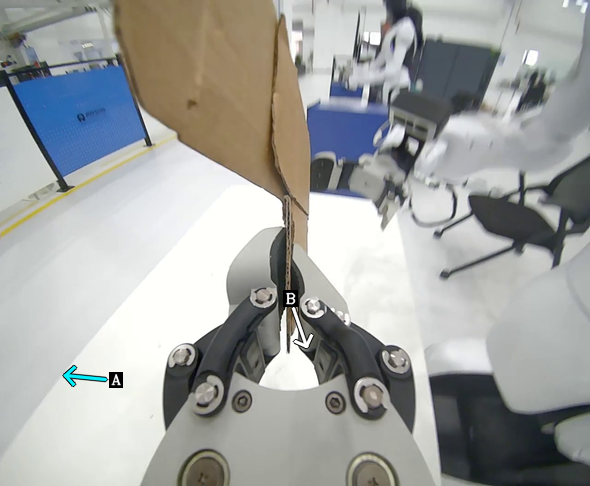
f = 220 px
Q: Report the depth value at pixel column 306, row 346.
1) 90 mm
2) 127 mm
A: 1
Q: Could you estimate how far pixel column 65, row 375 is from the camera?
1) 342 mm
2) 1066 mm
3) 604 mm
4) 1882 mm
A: 1
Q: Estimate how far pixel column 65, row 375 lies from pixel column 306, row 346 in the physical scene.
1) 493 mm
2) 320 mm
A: 1
